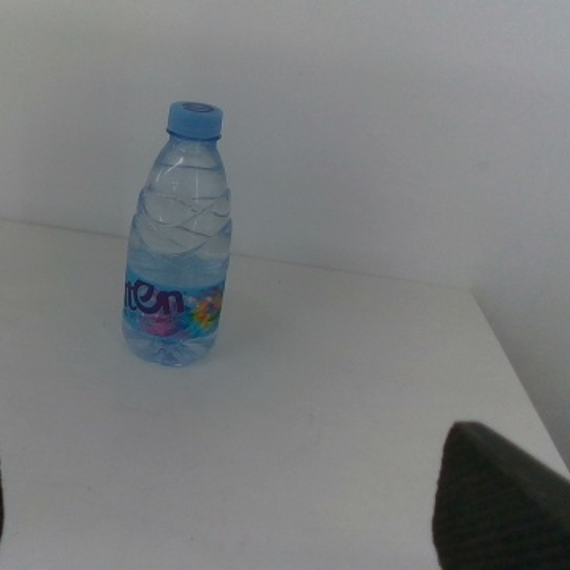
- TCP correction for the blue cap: left by 0.001 metres, up by 0.020 metres
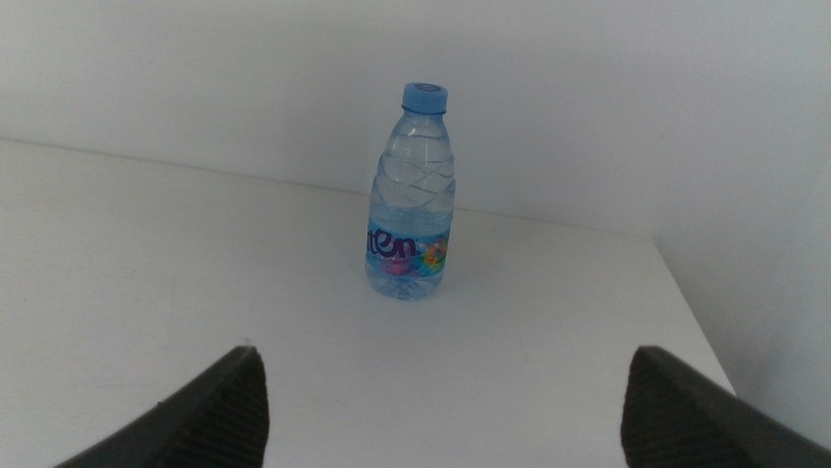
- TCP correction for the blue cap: left by 0.001 metres, up by 0.020 metres
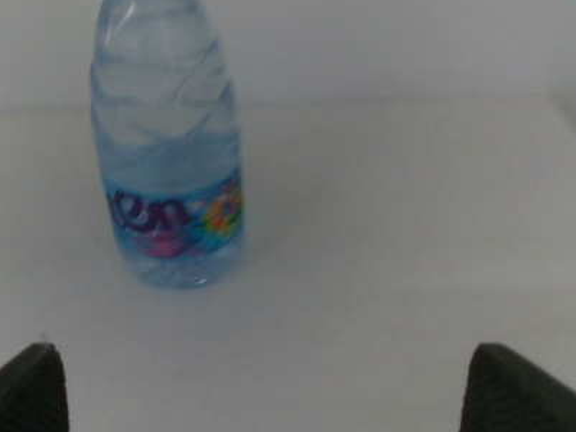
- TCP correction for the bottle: left by 0.033 metres, up by 0.024 metres
